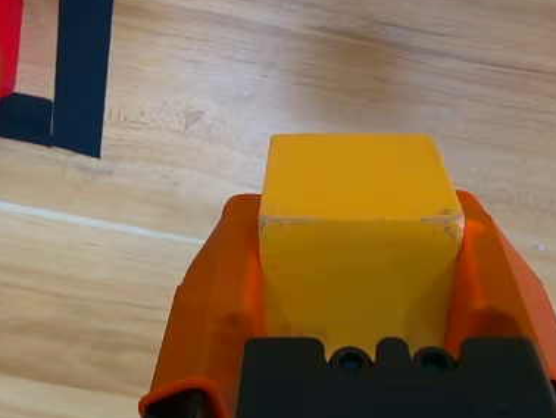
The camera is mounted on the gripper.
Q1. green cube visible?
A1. No.

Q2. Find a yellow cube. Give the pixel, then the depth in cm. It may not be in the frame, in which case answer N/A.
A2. (356, 228), 12 centimetres

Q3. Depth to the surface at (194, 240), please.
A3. 25 centimetres.

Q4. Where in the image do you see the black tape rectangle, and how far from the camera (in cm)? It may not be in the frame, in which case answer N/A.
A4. (88, 21), 22 centimetres

